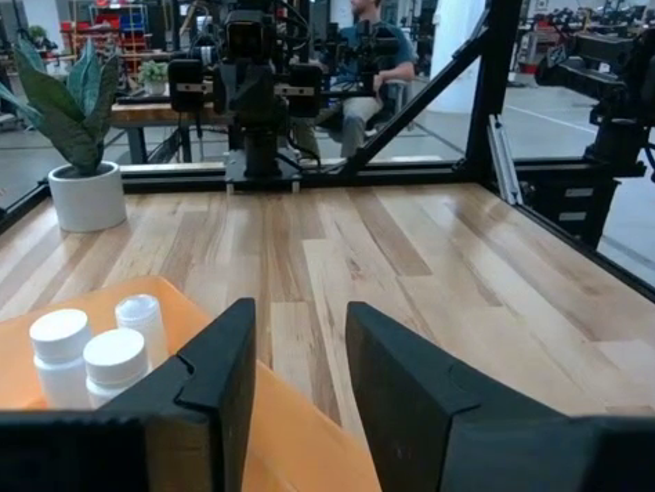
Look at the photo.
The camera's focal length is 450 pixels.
Q: lateral offset of the white cap located at (61, 333) from the end effector's fingertips.
Answer:
left by 0.133 m
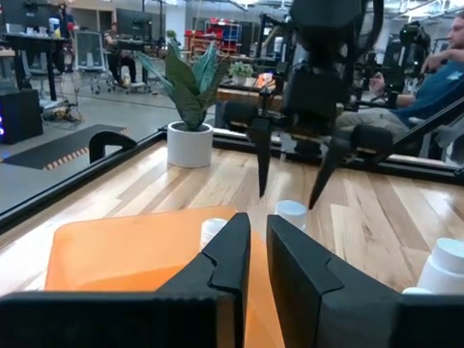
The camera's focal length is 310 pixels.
Q: lateral offset of the white cap located at (291, 209) from the end effector's fingertips.
Answer:
right by 0.054 m
